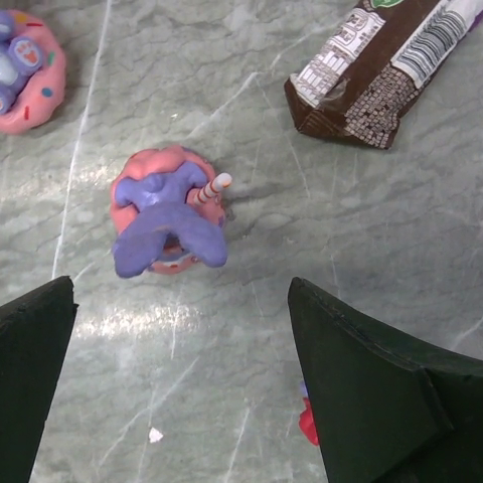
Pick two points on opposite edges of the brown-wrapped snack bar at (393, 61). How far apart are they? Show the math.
Real size ≈ 4.6 cm
Edges: (343, 24), (426, 86)
Size in the image = √((426 - 343)² + (86 - 24)²) = 104 px
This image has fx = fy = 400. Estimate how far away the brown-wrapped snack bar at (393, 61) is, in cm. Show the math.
Depth = focal length × real size / size in the image = 400 × 4.6 / 104 = 17.7 cm
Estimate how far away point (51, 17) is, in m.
0.21
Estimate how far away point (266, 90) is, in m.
0.20
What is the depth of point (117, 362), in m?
0.23
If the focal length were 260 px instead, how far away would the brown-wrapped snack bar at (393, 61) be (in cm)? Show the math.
Depth = focal length × real size / size in the image = 260 × 4.6 / 104 = 11.5 cm
